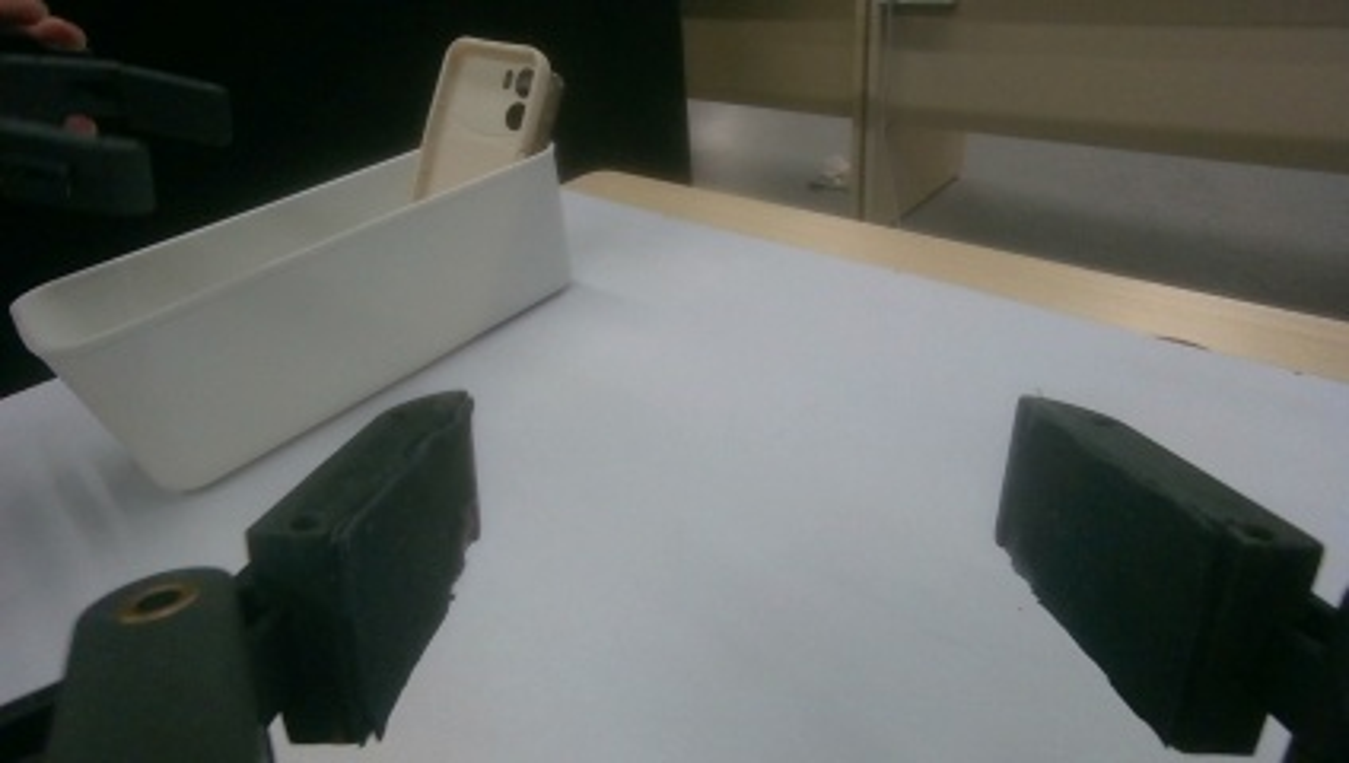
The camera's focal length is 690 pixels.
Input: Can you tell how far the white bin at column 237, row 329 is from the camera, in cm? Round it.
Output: ~32 cm
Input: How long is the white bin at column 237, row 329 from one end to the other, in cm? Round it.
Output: ~26 cm
